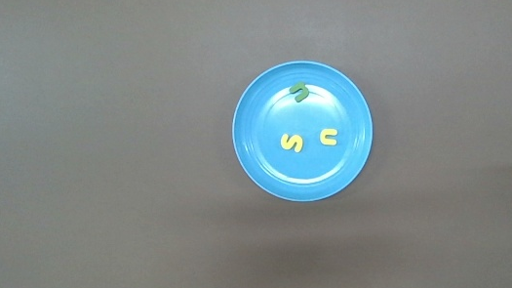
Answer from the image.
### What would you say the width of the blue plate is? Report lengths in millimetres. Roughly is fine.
about 199 millimeters

